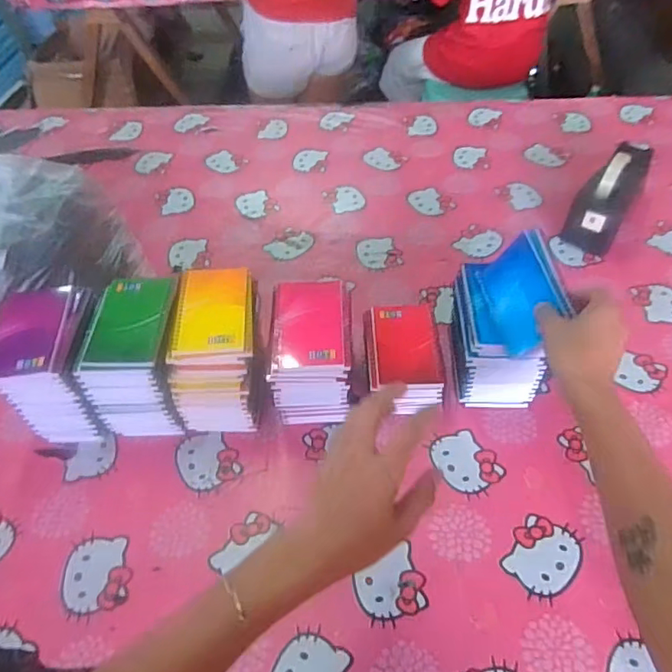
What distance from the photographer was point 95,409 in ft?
2.087

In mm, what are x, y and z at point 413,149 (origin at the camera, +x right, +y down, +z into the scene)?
(161, -387, 1104)

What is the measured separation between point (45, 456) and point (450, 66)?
1714 mm

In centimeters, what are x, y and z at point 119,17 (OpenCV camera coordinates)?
(-88.3, -130.1, 216.8)

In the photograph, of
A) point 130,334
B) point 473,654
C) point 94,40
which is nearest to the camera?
point 473,654

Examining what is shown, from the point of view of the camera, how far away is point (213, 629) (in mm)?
352

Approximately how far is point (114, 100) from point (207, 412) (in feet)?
7.822

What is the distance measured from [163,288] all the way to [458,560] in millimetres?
467

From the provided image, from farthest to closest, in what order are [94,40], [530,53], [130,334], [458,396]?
[94,40], [530,53], [458,396], [130,334]

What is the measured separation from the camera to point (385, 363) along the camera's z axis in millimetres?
671

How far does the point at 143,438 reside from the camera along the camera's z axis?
693mm

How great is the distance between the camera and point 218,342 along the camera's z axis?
1.971 ft

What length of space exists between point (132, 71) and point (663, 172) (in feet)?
7.704

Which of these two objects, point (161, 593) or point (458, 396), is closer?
point (161, 593)

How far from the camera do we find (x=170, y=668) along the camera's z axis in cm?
33.8

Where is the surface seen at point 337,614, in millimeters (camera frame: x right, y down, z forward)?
(1, 289, 552)

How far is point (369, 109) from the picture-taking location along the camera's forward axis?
1.198m

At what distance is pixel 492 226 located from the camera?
3.065 feet

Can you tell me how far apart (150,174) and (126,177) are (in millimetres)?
46

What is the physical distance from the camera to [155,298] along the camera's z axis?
0.641 meters

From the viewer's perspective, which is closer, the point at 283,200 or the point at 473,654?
the point at 473,654

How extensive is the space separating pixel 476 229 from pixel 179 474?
0.632 metres
